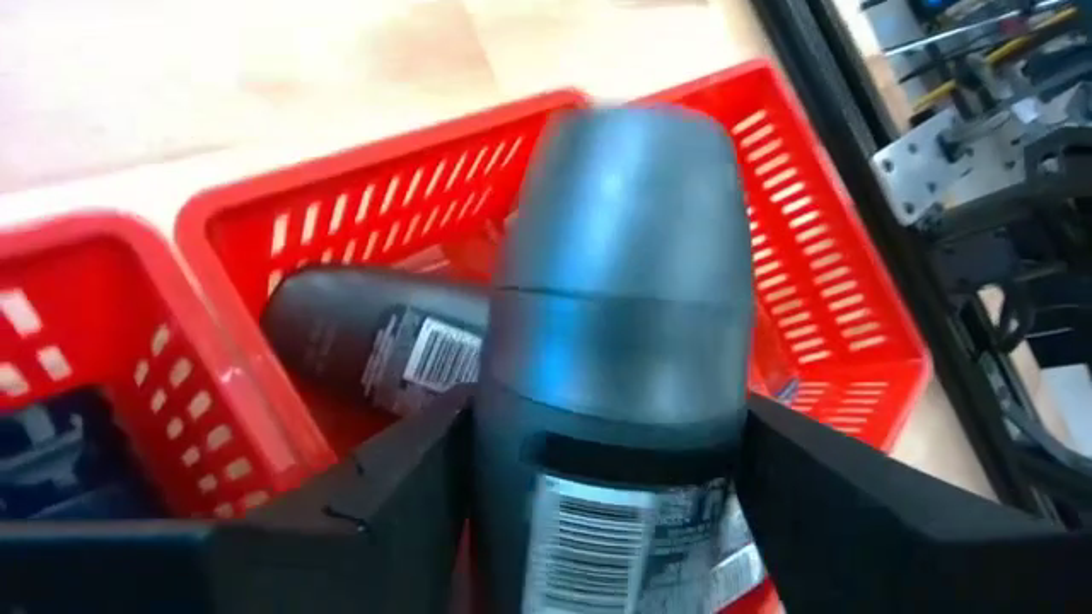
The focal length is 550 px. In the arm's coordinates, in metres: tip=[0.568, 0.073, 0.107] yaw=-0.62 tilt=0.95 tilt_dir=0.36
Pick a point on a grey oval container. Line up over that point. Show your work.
Grey oval container: at (616, 324)
Going straight down, the gripper lands at: (601, 408)
Offset right in the image ≈ -0.022 m (measured parallel to the ground, though from here the point appears right of the landing spot)
Offset up in the image ≈ 0.004 m
Image right, in the arm's axes = (cos(yaw), sin(yaw)) = (cos(-0.62), sin(-0.62)) = (0.814, -0.581)
Image up, in the arm's axes = (-sin(yaw), cos(yaw)) = (0.581, 0.814)
Move = offset right × image right + offset up × image up = -0.022 × (0.814, -0.581) + 0.004 × (0.581, 0.814) = (-0.016, 0.016) m
Target = tip + move = (0.568, 0.073) + (-0.016, 0.016) = (0.552, 0.089) m
Distance to move = √((-0.016)² + 0.016²) = 0.023 m
Lined up before moving (within 0.02 m)? 0.023 ≥ 0.02, so no
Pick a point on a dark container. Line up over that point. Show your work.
Dark container: at (369, 348)
Going straight down, the gripper lands at: (601, 408)
Offset right in the image ≈ -0.031 m
Offset up in the image ≈ 0.020 m
Image right, in the arm's axes = (cos(yaw), sin(yaw)) = (cos(-0.62), sin(-0.62)) = (0.814, -0.581)
Image up, in the arm's axes = (-sin(yaw), cos(yaw)) = (0.581, 0.814)
Move = offset right × image right + offset up × image up = -0.031 × (0.814, -0.581) + 0.020 × (0.581, 0.814) = (-0.014, 0.034) m
Target = tip + move = (0.568, 0.073) + (-0.014, 0.034) = (0.554, 0.107) m
Distance to move = √((-0.014)² + 0.034²) = 0.037 m
Lined up before moving (within 0.02 m)? 0.037 ≥ 0.02, so no
